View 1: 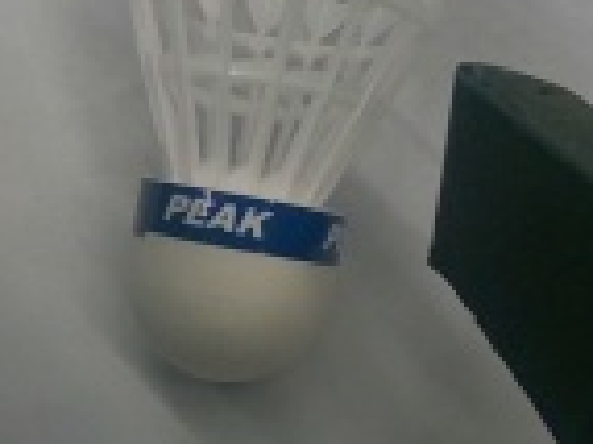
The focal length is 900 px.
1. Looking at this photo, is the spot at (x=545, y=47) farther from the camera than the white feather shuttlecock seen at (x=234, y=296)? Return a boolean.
True
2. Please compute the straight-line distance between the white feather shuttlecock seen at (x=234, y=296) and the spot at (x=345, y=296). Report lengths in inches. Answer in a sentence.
I'd say 1.1 inches.
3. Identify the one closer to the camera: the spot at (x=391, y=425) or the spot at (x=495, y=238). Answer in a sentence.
The nearer one is the spot at (x=495, y=238).
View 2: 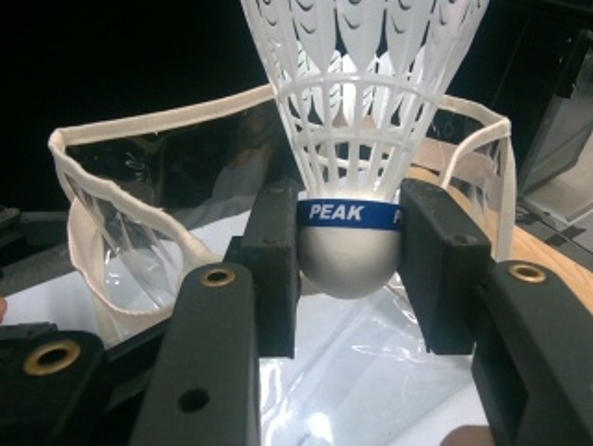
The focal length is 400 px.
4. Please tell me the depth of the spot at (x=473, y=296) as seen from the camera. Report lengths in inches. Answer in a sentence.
Its depth is about 3.0 inches.
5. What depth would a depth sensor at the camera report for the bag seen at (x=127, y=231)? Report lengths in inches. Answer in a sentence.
The camera is 8.2 inches from the bag seen at (x=127, y=231).
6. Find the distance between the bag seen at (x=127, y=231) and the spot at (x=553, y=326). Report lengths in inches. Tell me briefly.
Just about 7.6 inches.
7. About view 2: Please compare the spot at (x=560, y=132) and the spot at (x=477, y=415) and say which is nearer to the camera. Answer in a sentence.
It's the spot at (x=477, y=415).
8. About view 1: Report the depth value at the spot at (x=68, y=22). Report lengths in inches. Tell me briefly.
Close to 5.5 inches.
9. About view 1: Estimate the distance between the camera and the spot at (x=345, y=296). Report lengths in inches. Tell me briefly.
Maybe 5.0 inches.
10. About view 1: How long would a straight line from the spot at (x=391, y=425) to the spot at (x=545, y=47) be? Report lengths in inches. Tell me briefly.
About 2.3 inches apart.
